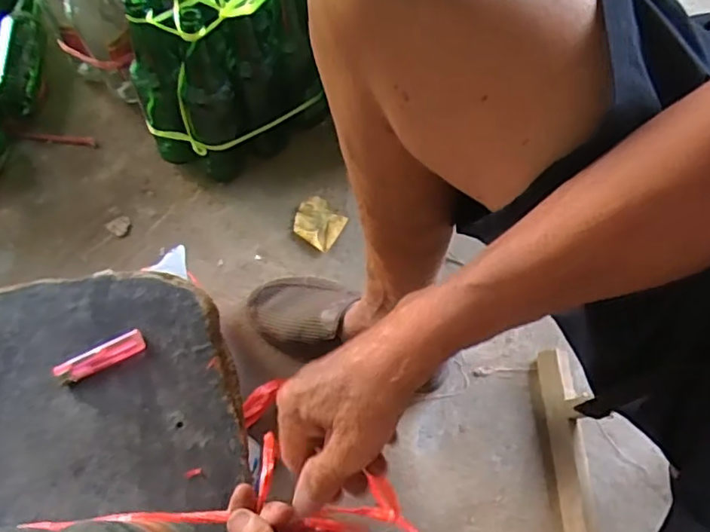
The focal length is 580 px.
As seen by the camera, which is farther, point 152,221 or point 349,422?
point 152,221

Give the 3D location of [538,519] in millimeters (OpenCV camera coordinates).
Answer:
(215, 297, 680)

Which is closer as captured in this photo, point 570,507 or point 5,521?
point 5,521

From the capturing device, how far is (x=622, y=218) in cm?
30.9

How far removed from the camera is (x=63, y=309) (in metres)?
0.565

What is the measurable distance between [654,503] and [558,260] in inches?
20.91

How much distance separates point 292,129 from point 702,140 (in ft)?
2.264

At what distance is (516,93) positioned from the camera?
34.2 cm

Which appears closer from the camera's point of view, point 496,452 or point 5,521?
point 5,521

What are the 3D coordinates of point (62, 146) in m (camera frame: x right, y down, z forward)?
(-0.485, -0.198, 0.961)

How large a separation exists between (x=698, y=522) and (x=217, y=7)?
695mm

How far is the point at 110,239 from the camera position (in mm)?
887

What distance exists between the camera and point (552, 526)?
0.677 meters

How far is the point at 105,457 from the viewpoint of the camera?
505mm

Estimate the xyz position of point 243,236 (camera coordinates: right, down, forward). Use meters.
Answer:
(-0.165, -0.044, 0.863)

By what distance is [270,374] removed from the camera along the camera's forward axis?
772 mm

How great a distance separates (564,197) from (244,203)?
63.2 centimetres

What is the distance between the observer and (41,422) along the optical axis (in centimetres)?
52.3

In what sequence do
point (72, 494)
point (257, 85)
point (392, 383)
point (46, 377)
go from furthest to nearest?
point (257, 85), point (46, 377), point (72, 494), point (392, 383)

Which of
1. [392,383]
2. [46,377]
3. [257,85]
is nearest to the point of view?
[392,383]

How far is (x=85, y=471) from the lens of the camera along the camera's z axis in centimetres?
50.0

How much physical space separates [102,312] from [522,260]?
416 mm

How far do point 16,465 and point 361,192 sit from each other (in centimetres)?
38.7
